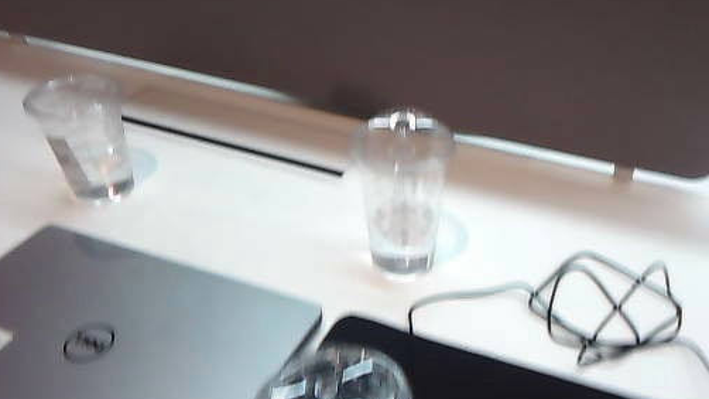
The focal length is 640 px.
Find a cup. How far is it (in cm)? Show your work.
Position in the image: (74, 108)
Opposite edges: (68, 75), (87, 198)
Apparent size = sqrt((87 - 68)**2 + (198 - 75)**2) = 124 px
Actual size ~ 13.5 cm
Distance from the camera = focal length * actual size / apparent size = 640 * 13.5 / 124 = 69.7 cm
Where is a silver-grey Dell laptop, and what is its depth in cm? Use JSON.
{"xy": [119, 391], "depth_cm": 50.5}
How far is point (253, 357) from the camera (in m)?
0.532
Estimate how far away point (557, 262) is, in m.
0.665
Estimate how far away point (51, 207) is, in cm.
72.6
